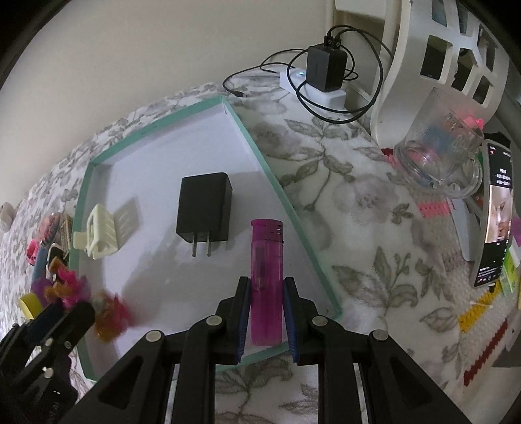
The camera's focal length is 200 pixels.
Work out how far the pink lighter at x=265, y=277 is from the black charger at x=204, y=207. 7.2 cm
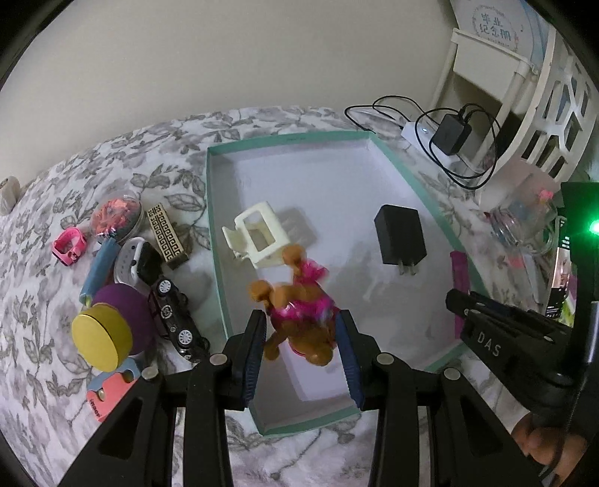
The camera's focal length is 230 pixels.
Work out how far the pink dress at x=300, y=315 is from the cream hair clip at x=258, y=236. 8.9 cm
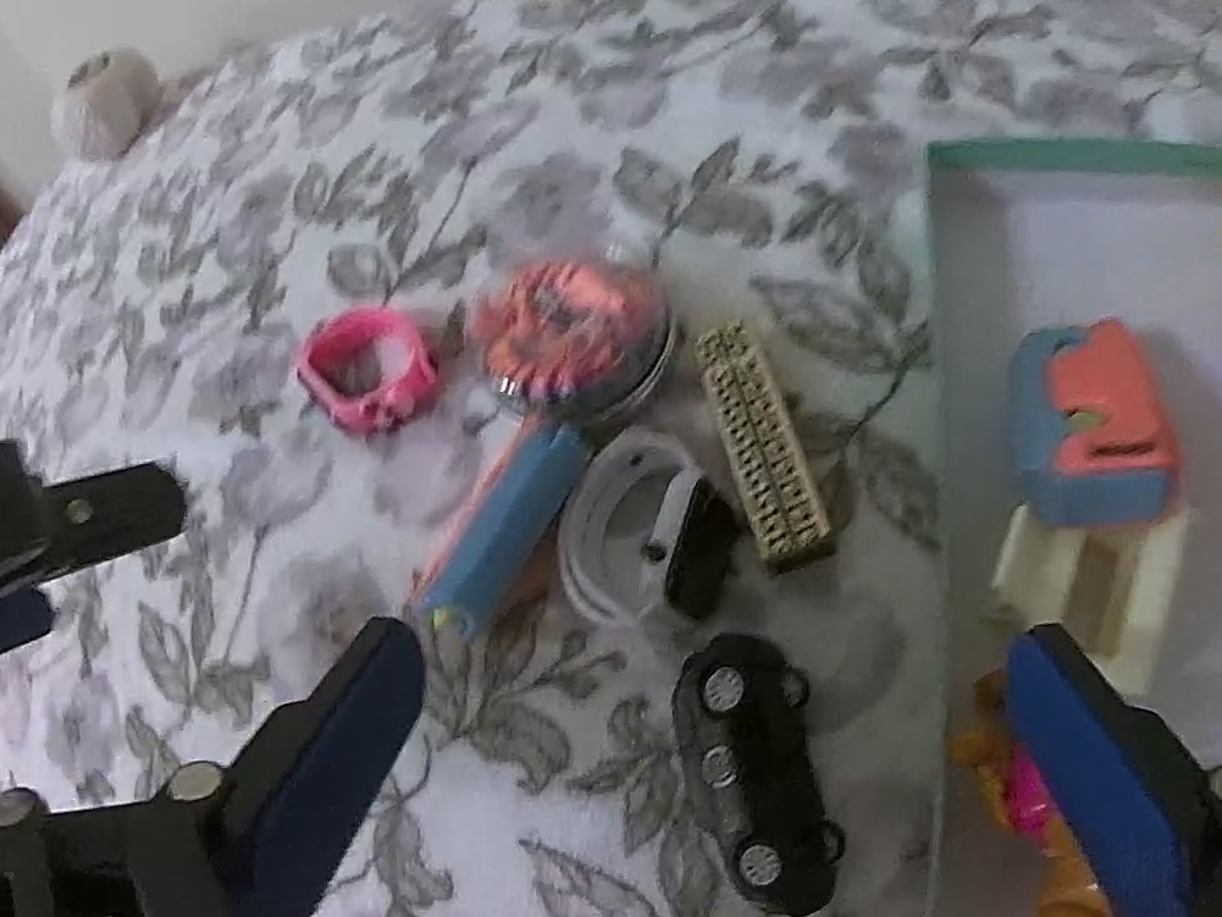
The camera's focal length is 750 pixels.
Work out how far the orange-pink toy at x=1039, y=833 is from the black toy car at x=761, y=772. 6.5 cm
